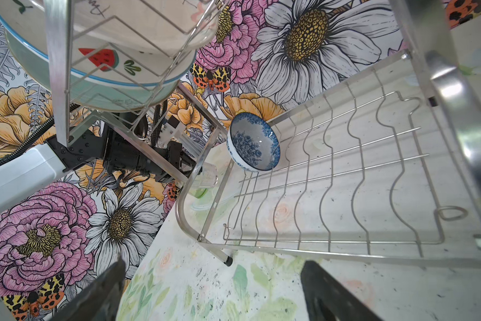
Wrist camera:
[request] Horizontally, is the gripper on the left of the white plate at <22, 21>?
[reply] No
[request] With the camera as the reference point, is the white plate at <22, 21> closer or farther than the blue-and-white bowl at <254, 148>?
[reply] Closer
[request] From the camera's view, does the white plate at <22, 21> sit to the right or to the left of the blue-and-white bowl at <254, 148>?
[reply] Left
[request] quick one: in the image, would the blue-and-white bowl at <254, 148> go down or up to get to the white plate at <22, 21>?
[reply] Up
